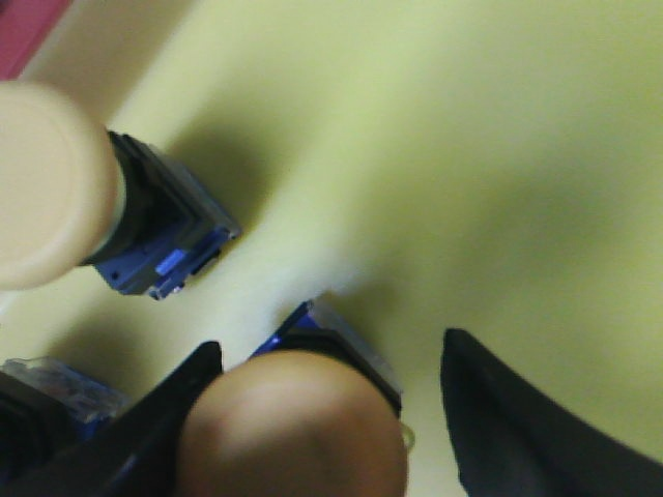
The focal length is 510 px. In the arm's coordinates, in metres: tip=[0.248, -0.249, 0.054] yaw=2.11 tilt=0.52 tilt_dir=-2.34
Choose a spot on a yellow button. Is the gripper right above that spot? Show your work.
Yellow button: pixel (295, 425)
Spot straight below the gripper: (341, 376)
Offset right in the image ≈ -0.001 m
Offset up in the image ≈ -0.002 m
Image right, in the arm's axes = (cos(yaw), sin(yaw)) = (cos(2.11), sin(2.11)) = (-0.513, 0.858)
Image up, in the arm's axes = (-sin(yaw), cos(yaw)) = (-0.858, -0.513)
Move = offset right × image right + offset up × image up = -0.001 × (-0.513, 0.858) + (-0.002) × (-0.858, -0.513) = (0.002, 0.000) m
New position = tip + move = (0.248, -0.249) + (0.002, 0.000) = (0.250, -0.249) m
Length of the move = √(0.002² + 0.000²) = 0.002 m
Lined up (within 0.02 m)? 0.002 < 0.02, so yes
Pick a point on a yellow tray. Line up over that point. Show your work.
Yellow tray: pixel (497, 155)
Spot straight below the gripper: (341, 376)
Offset right in the image ≈ 0.044 m
Offset up in the image ≈ 0.061 m
Image right, in the arm's axes = (cos(yaw), sin(yaw)) = (cos(2.11), sin(2.11)) = (-0.513, 0.858)
Image up, in the arm's axes = (-sin(yaw), cos(yaw)) = (-0.858, -0.513)
Move = offset right × image right + offset up × image up = 0.044 × (-0.513, 0.858) + 0.061 × (-0.858, -0.513) = (-0.075, 0.006) m
New position = tip + move = (0.248, -0.249) + (-0.075, 0.006) = (0.173, -0.243) m
Length of the move = √((-0.075)² + 0.006²) = 0.075 m
Already lined up (within 0.02 m)? 0.075 ≥ 0.02, so no
